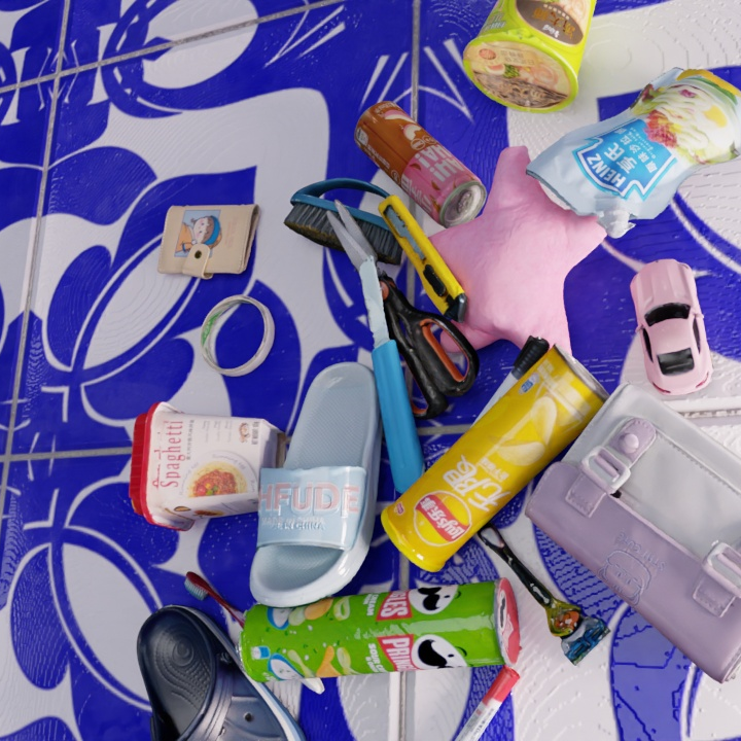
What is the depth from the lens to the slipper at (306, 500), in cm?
85.1
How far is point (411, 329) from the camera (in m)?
0.87
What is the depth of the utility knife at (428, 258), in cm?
85.7
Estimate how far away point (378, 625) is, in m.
0.77
